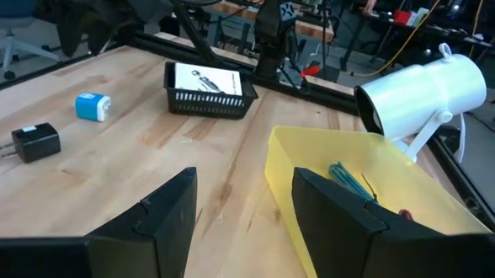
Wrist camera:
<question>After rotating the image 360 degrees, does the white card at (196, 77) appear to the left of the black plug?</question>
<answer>no</answer>
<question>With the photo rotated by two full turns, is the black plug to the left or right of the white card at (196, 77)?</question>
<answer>left</answer>
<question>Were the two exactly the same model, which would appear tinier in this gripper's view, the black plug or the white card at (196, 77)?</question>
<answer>the white card</answer>
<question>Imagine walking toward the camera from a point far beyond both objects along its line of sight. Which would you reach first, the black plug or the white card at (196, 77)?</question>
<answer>the white card</answer>
